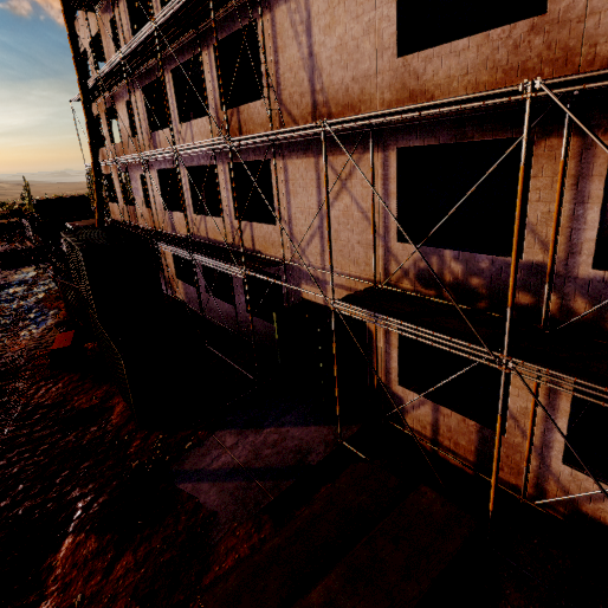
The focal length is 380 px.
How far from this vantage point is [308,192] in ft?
36.5

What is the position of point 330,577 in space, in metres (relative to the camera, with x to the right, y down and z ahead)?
(0.44, 4.34, 6.37)

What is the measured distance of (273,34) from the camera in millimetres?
10332

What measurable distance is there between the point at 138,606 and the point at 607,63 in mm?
11929

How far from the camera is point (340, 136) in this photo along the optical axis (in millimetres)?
9538

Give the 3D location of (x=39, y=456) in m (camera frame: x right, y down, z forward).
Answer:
(-7.62, 4.34, 11.50)

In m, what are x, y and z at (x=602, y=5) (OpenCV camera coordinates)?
(4.30, -4.29, 5.03)

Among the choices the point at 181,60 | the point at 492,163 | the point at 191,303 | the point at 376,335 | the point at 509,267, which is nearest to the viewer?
the point at 509,267

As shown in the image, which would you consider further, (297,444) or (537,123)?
(297,444)

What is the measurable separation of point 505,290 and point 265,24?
32.3ft

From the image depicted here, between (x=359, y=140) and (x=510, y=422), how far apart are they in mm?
7233

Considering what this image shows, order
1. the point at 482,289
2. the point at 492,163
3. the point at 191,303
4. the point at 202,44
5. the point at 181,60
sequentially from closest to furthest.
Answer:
the point at 482,289
the point at 492,163
the point at 202,44
the point at 181,60
the point at 191,303

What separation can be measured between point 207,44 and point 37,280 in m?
26.1

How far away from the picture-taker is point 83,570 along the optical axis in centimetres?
819

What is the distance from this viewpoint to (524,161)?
4.89 meters

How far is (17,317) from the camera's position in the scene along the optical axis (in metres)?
23.1

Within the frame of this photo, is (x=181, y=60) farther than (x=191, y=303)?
No

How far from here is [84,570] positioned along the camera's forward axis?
8.19 metres

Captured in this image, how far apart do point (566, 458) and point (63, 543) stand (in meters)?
10.8

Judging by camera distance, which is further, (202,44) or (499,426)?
(202,44)

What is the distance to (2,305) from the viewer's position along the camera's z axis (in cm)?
2561

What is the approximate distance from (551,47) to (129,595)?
12.1m

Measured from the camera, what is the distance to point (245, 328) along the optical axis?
55.8 ft
